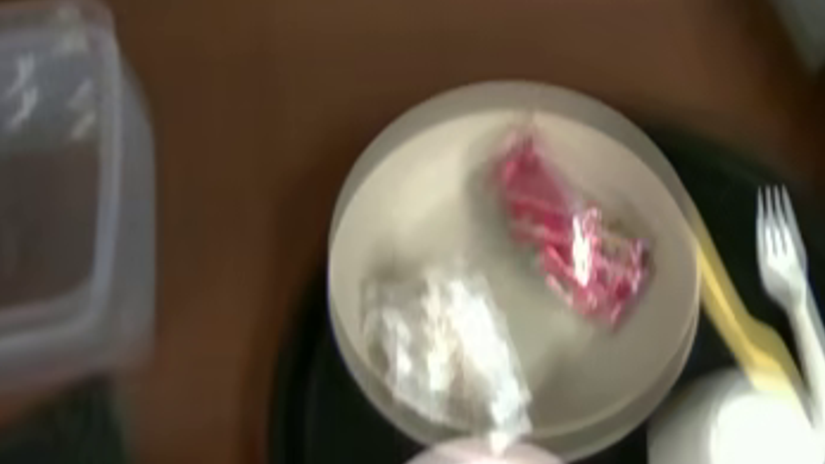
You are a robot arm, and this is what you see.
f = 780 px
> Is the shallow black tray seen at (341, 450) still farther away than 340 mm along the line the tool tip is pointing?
No
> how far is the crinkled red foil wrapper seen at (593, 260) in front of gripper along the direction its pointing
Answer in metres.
0.299
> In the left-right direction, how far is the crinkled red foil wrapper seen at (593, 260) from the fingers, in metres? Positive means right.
+0.048
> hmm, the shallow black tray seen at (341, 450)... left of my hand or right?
left
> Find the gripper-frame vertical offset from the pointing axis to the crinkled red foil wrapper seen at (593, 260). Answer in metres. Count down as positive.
+0.189
